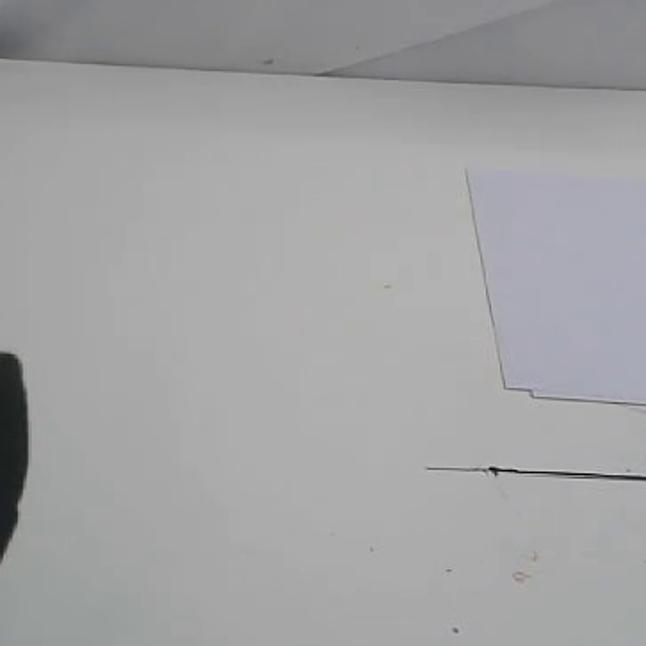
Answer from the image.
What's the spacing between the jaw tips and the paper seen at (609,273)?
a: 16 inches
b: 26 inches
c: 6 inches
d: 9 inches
a
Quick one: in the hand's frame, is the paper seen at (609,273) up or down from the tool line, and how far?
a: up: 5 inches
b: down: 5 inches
b
